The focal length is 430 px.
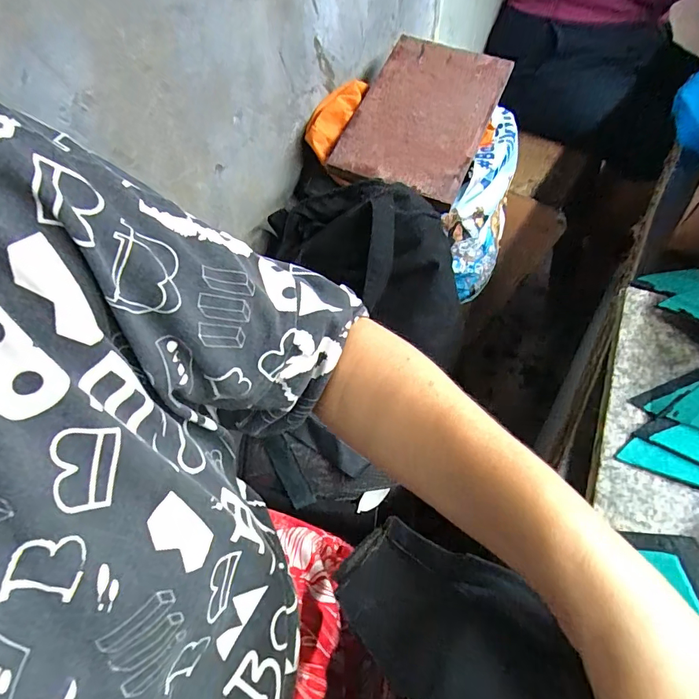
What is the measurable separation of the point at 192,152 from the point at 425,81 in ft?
1.181

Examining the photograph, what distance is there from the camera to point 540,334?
127.0 cm

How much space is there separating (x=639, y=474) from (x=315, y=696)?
11.23 inches

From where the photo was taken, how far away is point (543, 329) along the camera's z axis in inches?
50.06

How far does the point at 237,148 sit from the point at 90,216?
445mm

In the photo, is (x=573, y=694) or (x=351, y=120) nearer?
(x=573, y=694)

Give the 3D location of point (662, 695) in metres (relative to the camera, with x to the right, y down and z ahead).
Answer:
(0.102, 0.113, 0.141)

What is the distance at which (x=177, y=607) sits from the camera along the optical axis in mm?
201

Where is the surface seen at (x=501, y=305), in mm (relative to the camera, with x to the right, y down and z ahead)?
(474, -138, 1344)

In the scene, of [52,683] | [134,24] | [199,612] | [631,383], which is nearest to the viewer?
[52,683]

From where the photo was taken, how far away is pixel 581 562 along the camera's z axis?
0.168 metres

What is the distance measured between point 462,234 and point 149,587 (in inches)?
22.27

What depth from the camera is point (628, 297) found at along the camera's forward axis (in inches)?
14.67

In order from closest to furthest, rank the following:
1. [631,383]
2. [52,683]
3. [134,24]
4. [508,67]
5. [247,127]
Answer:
[52,683] → [631,383] → [134,24] → [247,127] → [508,67]

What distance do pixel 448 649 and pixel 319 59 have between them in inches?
28.16

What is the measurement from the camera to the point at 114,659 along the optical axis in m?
0.185

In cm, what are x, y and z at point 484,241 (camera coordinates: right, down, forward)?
(19.8, -15.9, 63.4)

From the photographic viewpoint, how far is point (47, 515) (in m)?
0.157

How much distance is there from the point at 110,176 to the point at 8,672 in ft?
0.625

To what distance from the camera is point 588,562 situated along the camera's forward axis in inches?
6.58

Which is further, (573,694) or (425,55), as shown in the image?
(425,55)

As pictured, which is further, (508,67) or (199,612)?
(508,67)

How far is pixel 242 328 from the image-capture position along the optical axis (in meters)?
0.235
